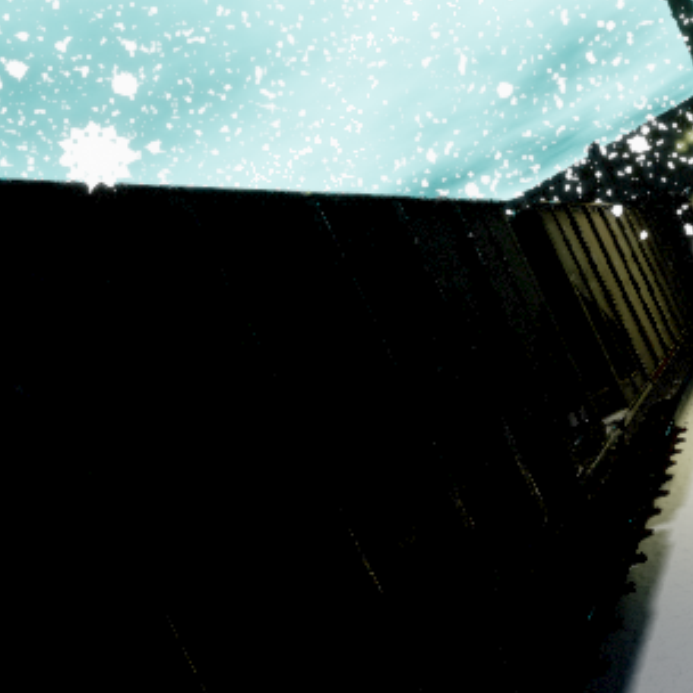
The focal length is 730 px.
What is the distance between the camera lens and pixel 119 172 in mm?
1949

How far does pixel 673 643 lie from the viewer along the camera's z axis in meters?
5.68

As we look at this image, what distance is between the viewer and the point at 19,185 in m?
3.17

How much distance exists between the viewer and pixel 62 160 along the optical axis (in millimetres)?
1938

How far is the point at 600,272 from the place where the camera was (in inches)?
401

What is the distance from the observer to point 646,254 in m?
14.0

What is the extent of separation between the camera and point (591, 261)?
400 inches

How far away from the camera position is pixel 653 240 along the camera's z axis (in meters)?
15.8

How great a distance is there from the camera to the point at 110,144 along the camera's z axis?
1956 mm
